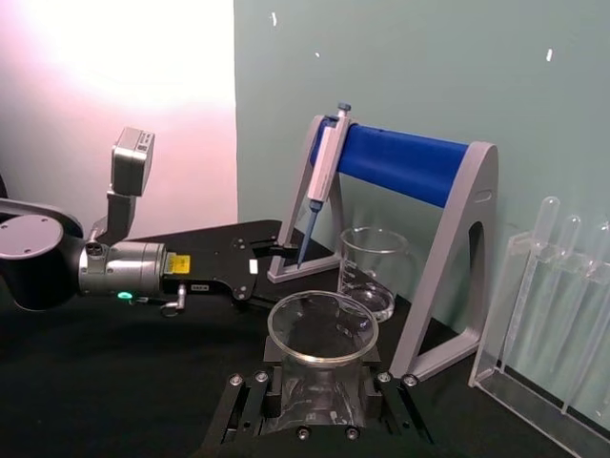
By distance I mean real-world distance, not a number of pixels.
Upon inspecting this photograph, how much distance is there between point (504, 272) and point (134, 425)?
1.292ft

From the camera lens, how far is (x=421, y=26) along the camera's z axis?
1.638 feet

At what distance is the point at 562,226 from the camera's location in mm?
342

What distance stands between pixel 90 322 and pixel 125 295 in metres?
0.177

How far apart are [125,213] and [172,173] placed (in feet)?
2.454

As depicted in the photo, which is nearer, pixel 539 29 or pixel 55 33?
pixel 539 29

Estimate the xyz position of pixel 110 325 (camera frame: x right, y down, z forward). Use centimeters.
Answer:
(-25.5, 12.8, 49.4)

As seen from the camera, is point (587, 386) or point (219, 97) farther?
point (219, 97)

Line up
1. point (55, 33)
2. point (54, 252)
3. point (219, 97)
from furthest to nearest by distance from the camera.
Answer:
point (219, 97), point (55, 33), point (54, 252)

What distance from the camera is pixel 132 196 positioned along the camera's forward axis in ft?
0.985

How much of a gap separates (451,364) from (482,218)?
0.189m

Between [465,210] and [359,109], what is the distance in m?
0.323

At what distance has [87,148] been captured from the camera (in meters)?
0.904

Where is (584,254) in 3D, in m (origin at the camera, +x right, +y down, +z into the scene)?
(0.253, 0.023, 0.333)

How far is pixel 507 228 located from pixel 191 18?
86.0cm

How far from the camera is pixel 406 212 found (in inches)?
22.95

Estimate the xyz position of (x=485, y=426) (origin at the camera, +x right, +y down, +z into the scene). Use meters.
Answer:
(0.185, 0.200, 0.377)

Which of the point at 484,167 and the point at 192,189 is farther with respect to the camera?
the point at 192,189

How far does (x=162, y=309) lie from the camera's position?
0.372m

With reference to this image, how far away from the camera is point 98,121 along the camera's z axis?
893mm

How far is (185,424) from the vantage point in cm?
36.1

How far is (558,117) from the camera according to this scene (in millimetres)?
378

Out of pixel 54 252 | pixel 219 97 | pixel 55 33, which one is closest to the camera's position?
pixel 54 252
